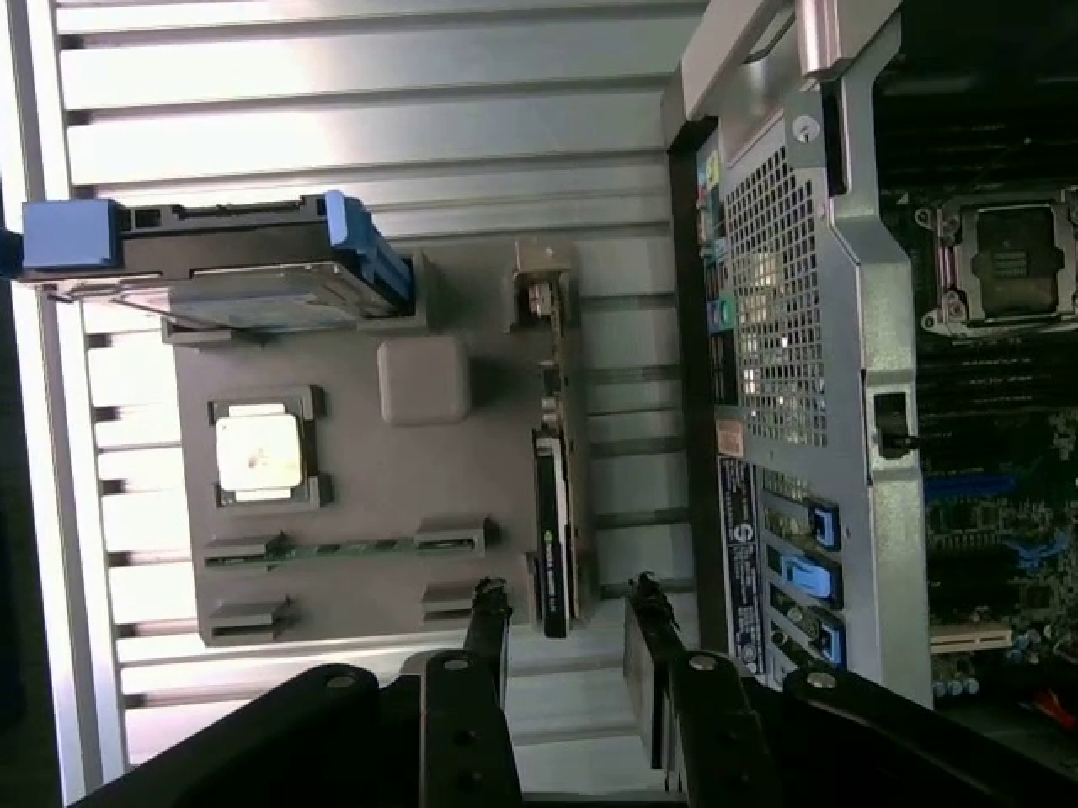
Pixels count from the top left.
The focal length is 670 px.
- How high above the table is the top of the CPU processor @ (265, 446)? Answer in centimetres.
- around 2.3 centimeters
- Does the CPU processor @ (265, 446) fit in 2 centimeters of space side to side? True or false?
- false
